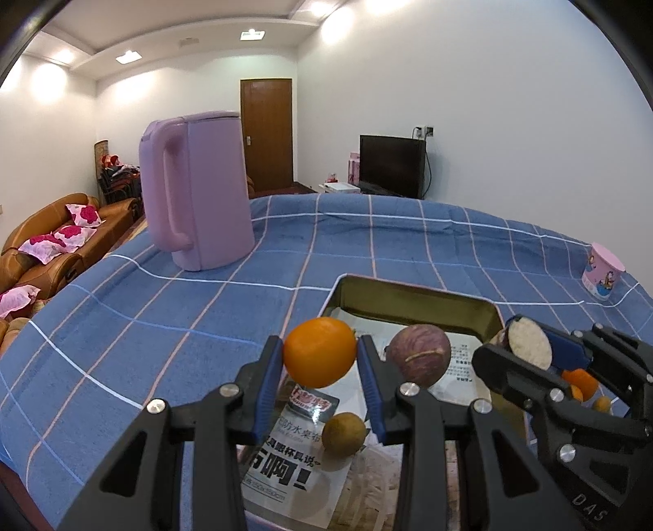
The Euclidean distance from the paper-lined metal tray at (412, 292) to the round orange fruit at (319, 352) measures 13.0 cm.
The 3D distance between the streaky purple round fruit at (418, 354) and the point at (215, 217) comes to 28.7 cm.
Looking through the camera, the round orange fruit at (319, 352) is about 11.0 cm away.
